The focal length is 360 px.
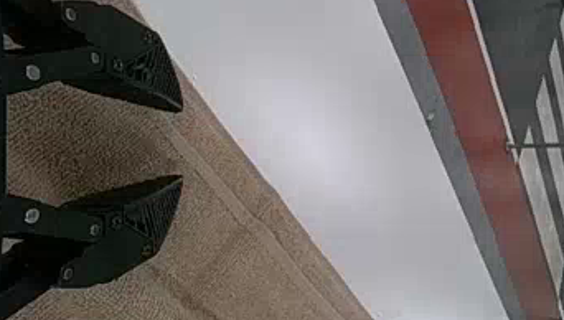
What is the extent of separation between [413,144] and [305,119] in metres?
0.169

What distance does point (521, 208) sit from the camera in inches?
131.19

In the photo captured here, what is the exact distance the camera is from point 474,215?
2.573 meters

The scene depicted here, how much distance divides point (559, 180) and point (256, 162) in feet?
17.741

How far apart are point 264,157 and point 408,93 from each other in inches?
8.34

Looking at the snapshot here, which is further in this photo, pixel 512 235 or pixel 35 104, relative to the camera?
pixel 512 235

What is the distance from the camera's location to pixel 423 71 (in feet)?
6.817

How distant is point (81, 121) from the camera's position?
0.600ft

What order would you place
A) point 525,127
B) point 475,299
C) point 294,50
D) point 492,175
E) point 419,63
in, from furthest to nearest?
1. point 525,127
2. point 492,175
3. point 419,63
4. point 475,299
5. point 294,50

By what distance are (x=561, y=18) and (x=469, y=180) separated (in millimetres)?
3986

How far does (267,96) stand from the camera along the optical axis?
27.2 centimetres

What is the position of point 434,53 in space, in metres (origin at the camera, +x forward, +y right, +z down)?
(2.186, 0.974, -0.680)

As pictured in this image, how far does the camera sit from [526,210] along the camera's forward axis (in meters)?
3.436

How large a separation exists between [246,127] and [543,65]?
4.961 metres

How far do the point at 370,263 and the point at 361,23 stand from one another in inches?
9.34

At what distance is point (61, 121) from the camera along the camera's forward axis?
17.7cm

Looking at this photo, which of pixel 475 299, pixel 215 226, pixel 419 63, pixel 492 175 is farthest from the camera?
pixel 492 175

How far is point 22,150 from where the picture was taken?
167mm

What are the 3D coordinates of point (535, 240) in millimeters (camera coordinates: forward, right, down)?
(3612, 2672, 847)

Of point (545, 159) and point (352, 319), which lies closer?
point (352, 319)

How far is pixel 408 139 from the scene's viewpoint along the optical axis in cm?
39.6

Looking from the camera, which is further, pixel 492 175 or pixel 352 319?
pixel 492 175

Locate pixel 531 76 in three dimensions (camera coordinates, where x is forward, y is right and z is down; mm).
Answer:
(3604, 2685, -894)
